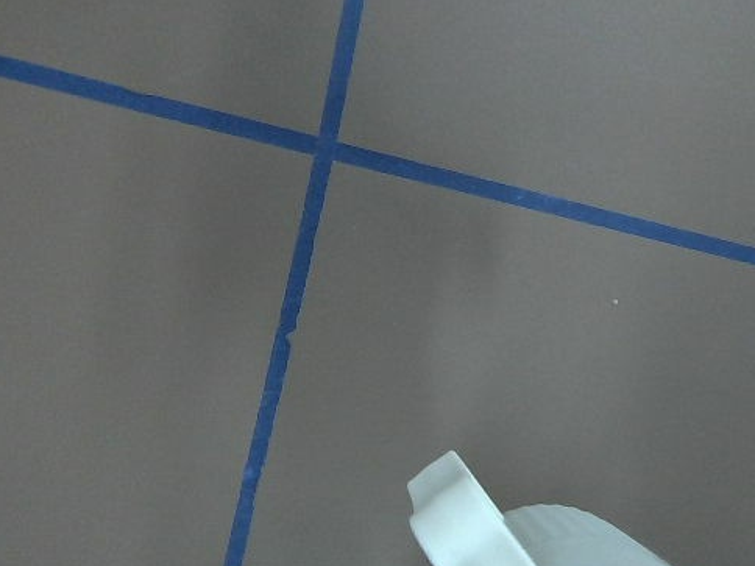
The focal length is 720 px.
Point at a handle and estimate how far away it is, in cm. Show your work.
Position in the image: (460, 529)
Edges: (429, 560), (500, 512)
Span in the image = sqrt((500 - 429)^2 + (560 - 512)^2) = 86 px
True span ≈ 2.2 cm
Depth = focal length * true span / span in the image = 720 * 2.2 / 86 = 18.4 cm
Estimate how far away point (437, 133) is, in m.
0.388
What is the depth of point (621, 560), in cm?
17.9
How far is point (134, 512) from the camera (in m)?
0.400
